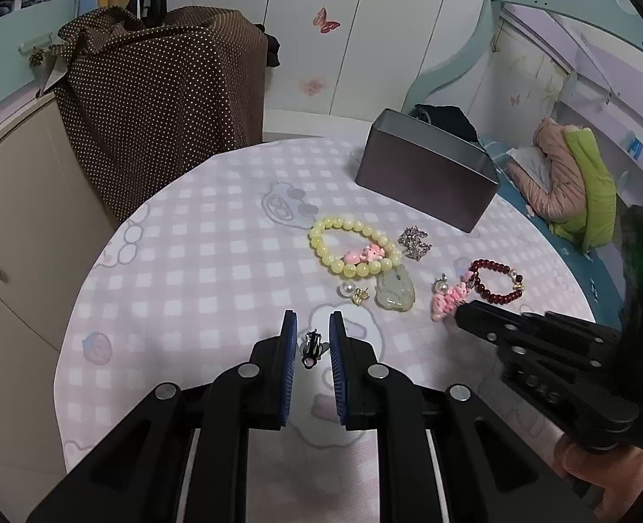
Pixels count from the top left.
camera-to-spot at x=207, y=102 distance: 45.8 centimeters
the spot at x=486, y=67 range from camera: 99.2 centimeters
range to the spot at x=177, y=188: 22.6 centimeters
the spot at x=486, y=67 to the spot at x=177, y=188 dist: 165.3 centimeters
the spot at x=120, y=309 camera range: 14.2 centimeters
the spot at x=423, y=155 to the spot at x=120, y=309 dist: 28.1 centimeters
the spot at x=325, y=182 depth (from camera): 27.1 centimeters
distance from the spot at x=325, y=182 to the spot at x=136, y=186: 63.5 centimeters
